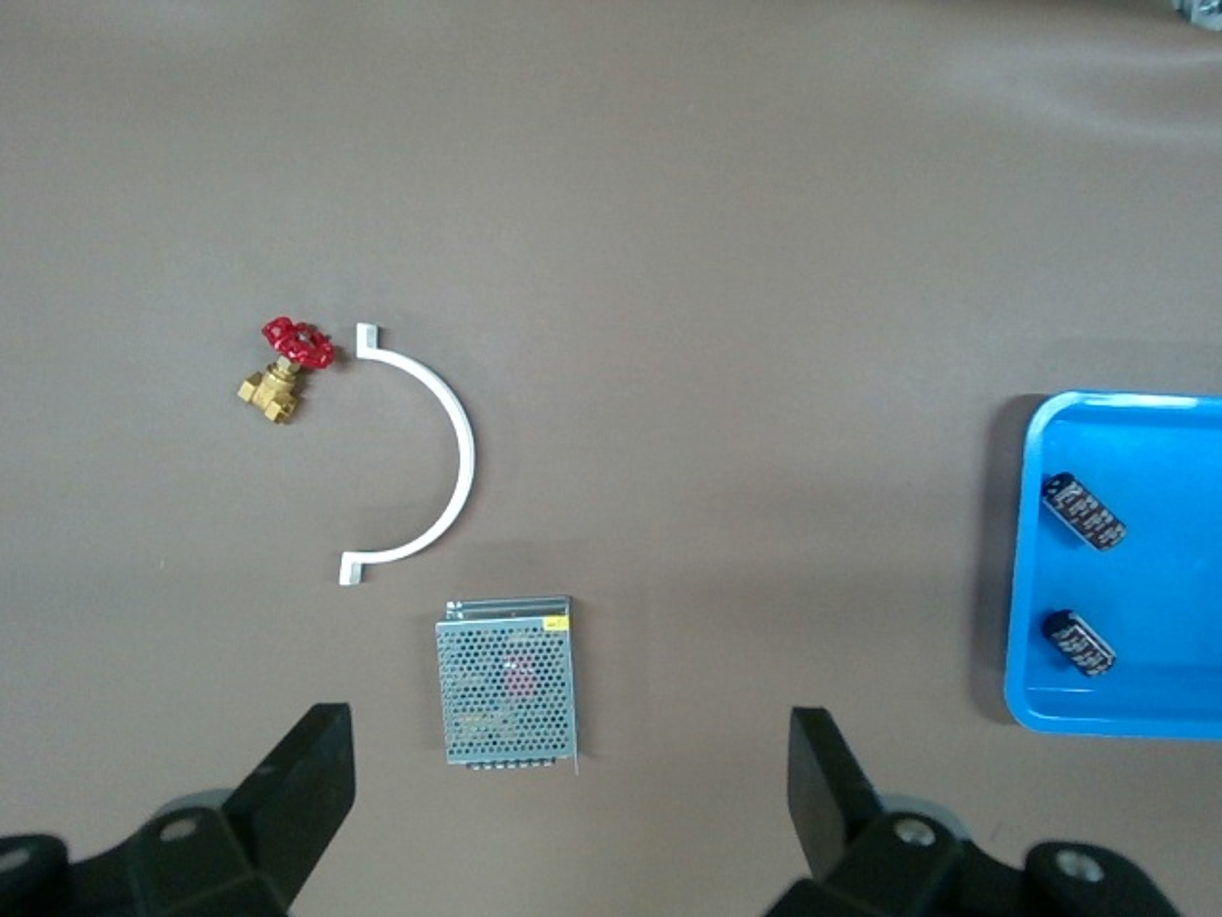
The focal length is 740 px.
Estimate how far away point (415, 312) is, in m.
0.57
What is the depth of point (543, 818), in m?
0.60
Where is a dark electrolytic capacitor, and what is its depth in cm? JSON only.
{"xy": [1066, 497], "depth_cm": 55.7}
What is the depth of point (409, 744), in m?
0.59
